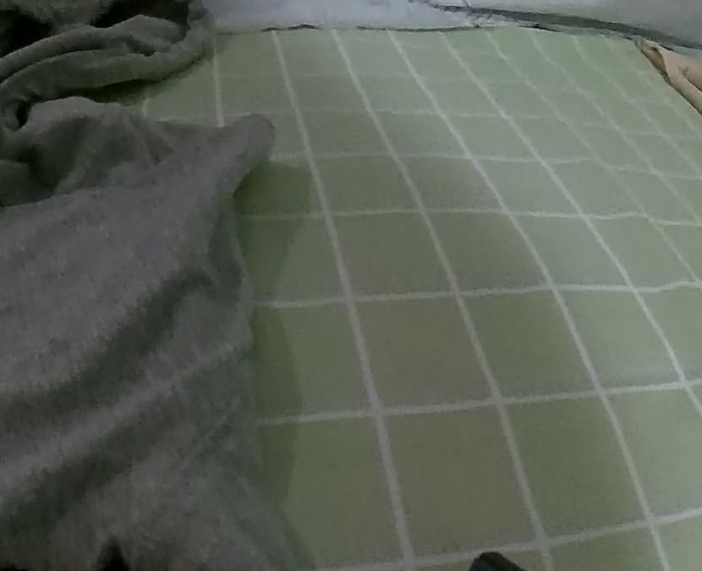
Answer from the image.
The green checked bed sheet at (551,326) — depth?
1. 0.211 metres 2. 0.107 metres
1. 0.211 metres
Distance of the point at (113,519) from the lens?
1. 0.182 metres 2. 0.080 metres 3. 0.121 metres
3. 0.121 metres
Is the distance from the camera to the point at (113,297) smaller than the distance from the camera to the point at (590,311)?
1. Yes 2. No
1. Yes
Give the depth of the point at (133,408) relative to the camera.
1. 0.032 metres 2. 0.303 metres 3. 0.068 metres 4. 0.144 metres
4. 0.144 metres
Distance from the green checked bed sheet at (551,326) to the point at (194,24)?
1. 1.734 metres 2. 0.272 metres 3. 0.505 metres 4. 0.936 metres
2. 0.272 metres
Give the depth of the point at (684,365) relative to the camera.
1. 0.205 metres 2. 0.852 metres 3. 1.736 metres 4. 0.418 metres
1. 0.205 metres
